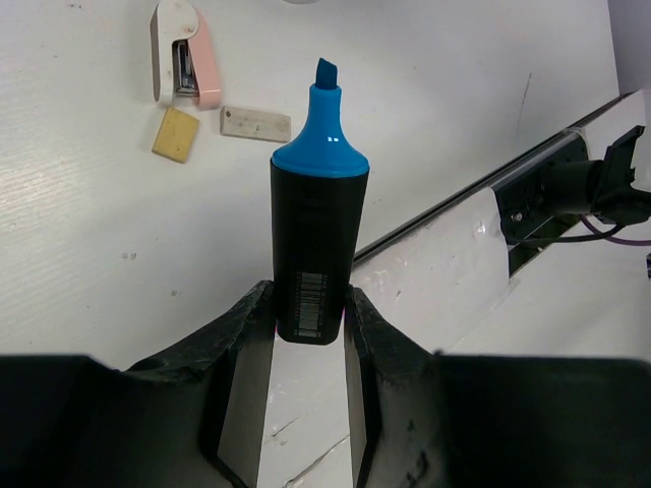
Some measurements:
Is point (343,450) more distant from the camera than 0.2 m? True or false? true
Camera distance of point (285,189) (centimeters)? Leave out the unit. 11.3
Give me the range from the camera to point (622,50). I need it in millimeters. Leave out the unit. 614
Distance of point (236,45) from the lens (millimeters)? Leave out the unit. 299
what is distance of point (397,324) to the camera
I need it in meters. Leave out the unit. 0.401
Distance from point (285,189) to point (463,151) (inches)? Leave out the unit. 14.7
